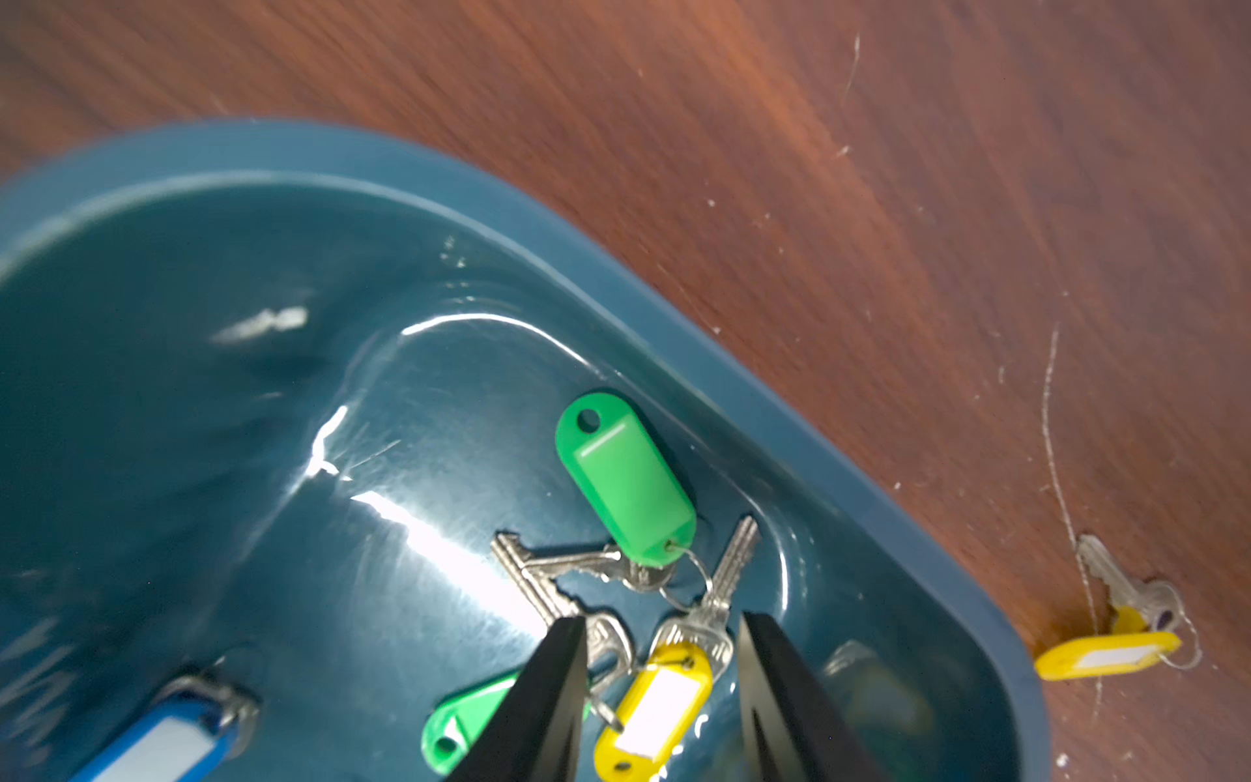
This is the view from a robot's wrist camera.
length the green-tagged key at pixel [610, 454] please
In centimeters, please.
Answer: It's 5 cm long.
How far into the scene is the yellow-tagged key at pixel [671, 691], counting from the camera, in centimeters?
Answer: Looks like 13 cm.
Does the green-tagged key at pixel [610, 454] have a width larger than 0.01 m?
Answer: yes
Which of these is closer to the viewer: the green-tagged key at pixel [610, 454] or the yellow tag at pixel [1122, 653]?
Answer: It's the green-tagged key.
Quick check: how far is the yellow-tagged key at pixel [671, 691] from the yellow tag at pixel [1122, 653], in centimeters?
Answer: Around 16 cm, point to point.
